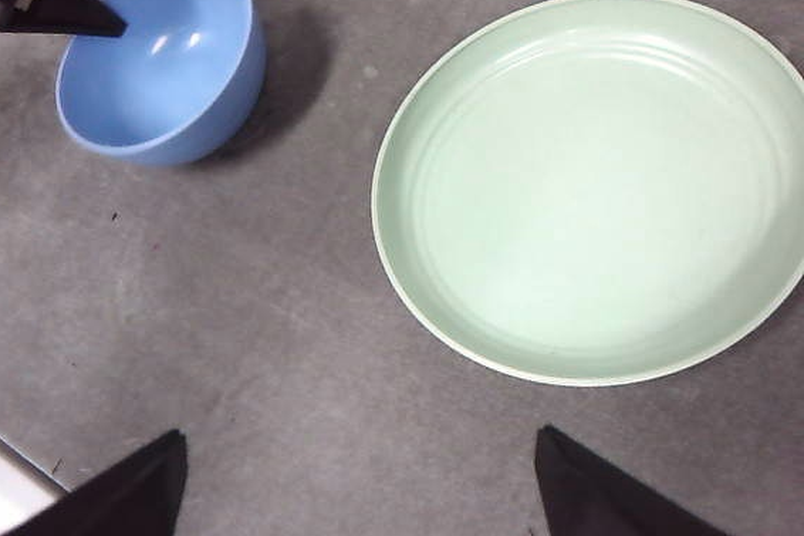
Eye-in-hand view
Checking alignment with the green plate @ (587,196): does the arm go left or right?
right
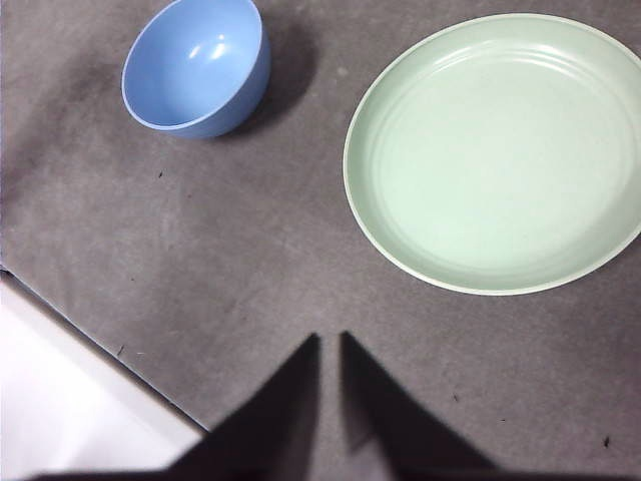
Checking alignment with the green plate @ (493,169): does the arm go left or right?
right
